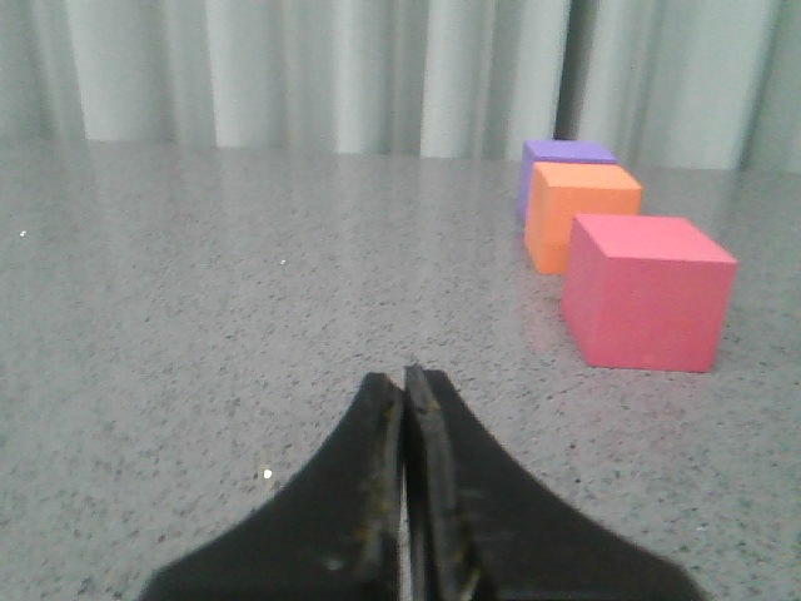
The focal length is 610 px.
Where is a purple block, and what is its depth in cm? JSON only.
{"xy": [555, 150], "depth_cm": 48.3}
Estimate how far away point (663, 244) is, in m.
0.298
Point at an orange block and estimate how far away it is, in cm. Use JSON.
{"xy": [566, 188], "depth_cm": 38.5}
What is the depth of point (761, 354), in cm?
32.5
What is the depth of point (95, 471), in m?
0.227
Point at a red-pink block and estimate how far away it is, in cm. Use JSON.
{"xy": [648, 281], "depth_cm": 28.7}
